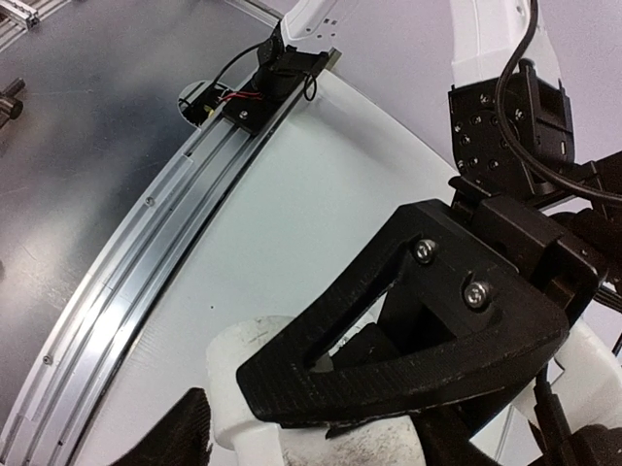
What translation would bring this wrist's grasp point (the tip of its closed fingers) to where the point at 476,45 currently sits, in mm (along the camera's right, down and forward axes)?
(93, -155, 54)

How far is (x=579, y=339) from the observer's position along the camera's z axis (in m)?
0.079

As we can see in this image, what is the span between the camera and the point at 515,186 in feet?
0.452

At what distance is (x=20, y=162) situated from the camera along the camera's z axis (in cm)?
34.6

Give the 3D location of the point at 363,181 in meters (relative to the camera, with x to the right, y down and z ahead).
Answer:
(0.104, -0.091, 0.570)

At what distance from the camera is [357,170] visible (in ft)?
1.880

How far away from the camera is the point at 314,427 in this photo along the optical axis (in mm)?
63

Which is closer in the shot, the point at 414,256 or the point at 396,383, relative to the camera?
the point at 396,383

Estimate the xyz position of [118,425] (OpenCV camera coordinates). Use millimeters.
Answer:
(-225, 233, 317)

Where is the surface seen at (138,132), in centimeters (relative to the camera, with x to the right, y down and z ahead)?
(-23.9, -14.6, 42.9)

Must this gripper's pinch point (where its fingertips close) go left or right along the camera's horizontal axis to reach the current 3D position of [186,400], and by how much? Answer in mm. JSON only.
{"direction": "left", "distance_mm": 35}

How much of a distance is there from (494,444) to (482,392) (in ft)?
2.296

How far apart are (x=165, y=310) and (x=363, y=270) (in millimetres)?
360

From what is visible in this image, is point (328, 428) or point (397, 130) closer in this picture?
point (328, 428)

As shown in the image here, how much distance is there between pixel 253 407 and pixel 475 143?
0.161 metres

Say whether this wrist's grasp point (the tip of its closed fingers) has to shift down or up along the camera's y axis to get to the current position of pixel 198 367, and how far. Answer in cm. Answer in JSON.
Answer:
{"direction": "down", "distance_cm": 11.5}

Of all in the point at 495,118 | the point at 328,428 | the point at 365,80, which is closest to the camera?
the point at 328,428

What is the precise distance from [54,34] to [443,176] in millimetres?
824

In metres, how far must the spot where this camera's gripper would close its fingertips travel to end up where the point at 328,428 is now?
0.033

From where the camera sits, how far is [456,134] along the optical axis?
167mm

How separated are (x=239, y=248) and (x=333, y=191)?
0.606ft

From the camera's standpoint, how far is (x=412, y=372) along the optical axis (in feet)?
0.215

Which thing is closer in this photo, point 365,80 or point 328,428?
point 328,428

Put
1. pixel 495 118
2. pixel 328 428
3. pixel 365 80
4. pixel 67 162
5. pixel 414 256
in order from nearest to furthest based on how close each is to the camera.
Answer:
pixel 328 428 → pixel 414 256 → pixel 495 118 → pixel 67 162 → pixel 365 80

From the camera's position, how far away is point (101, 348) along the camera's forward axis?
0.331 metres

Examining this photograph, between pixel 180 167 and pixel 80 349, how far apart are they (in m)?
0.274

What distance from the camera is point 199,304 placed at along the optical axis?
0.405 meters
